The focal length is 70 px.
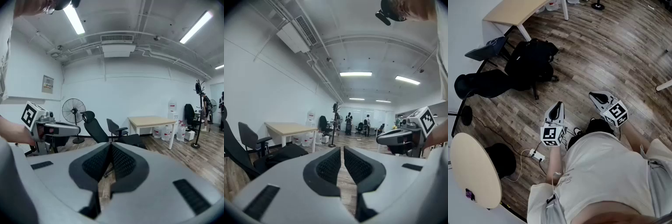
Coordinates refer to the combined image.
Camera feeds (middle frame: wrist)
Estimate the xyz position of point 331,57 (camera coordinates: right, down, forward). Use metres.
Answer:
(-0.216, -2.409, 2.448)

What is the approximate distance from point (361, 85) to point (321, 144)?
183.21 inches

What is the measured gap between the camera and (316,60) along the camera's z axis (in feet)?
6.397

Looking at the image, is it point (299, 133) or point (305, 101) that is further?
point (305, 101)

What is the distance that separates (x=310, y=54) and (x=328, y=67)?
5.296 ft

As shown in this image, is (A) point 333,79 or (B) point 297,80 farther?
(A) point 333,79

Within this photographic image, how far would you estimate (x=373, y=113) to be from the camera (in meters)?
5.560

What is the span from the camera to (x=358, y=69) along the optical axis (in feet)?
9.860

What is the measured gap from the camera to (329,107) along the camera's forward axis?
15.918 ft

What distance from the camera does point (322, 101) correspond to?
3880mm

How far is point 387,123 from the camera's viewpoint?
5.123 metres

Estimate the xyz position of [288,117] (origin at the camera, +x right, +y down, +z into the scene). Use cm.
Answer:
(-154.9, 18.5, 189.5)

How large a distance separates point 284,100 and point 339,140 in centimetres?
285.1

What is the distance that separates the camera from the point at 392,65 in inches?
80.65

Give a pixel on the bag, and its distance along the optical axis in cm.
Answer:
(284, 154), 41.9 cm

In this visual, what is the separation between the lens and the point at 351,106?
20.040 feet

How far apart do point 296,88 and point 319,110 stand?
1796mm
